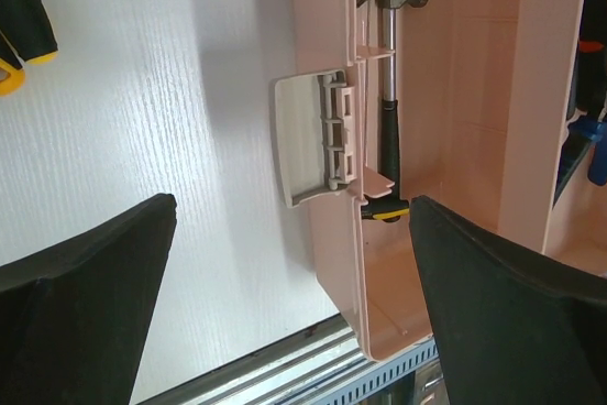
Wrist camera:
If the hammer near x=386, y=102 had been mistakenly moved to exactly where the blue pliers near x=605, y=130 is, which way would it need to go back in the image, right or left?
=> left
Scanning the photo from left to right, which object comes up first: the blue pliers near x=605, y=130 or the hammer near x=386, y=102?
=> the hammer
